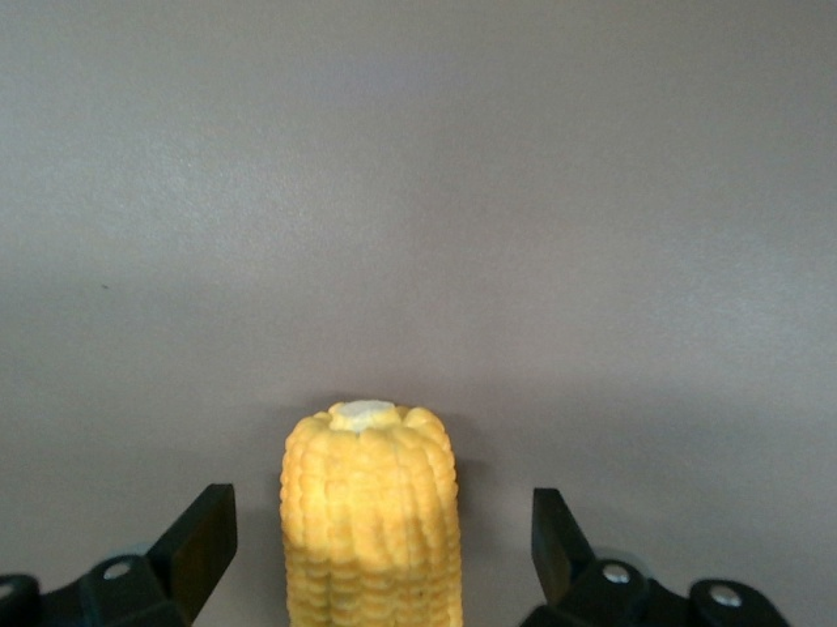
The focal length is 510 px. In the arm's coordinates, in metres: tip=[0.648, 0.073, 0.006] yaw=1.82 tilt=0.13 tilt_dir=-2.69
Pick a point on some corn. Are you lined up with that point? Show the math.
Corn: pixel (370, 524)
Spot straight below the gripper: (388, 499)
Gap right in the picture: about -0.002 m
Gap up in the picture: about 0.006 m (as if seen from straight overhead; perspective puts the point's pixel below the landing spot)
Picture right, in the arm's axes = (cos(yaw), sin(yaw)) = (cos(1.82), sin(1.82)) = (-0.247, 0.969)
Picture up, in the arm's axes = (-sin(yaw), cos(yaw)) = (-0.969, -0.247)
Move = gap right * picture right + gap up * picture up = -0.002 * (-0.247, 0.969) + 0.006 * (-0.969, -0.247) = (-0.005, -0.003) m
Target = tip + move = (0.648, 0.073) + (-0.005, -0.003) = (0.643, 0.070) m
Distance to move = sqrt((-0.005)^2 + (-0.003)^2) = 0.006 m
Lined up (within 0.02 m)? 0.006 < 0.02, so yes
